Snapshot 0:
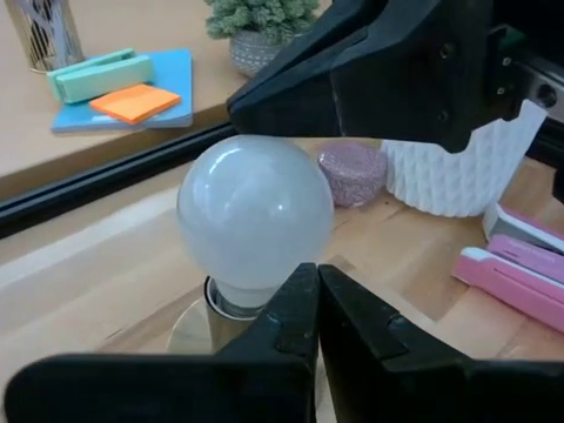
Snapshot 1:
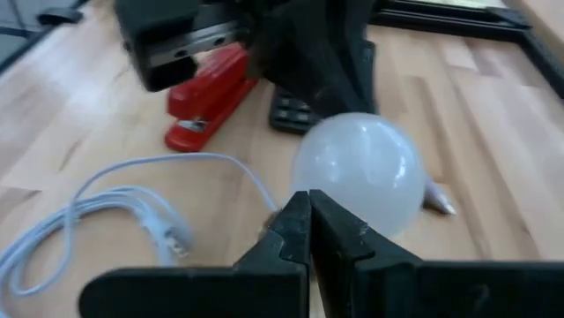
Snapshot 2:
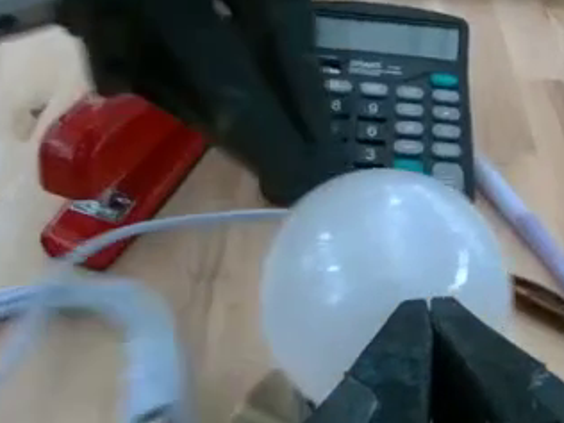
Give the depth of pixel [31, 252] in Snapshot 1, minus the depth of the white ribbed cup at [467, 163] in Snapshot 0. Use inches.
-3.3 inches

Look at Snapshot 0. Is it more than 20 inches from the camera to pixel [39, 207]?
nope

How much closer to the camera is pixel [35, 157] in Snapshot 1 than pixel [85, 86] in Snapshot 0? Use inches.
6.5 inches

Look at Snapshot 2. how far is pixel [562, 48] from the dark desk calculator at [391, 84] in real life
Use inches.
7.1 inches

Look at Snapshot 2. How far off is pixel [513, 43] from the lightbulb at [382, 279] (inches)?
15.1 inches

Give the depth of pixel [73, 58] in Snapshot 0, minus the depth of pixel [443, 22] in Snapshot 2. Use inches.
6.9 inches

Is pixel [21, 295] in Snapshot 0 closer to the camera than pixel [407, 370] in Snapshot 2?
nope

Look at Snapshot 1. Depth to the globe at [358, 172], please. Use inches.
4.7 inches

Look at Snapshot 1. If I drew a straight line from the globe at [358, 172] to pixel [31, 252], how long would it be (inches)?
10.1 inches

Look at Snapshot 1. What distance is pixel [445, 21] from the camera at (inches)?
18.9 inches

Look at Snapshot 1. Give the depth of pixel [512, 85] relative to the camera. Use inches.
16.2 inches

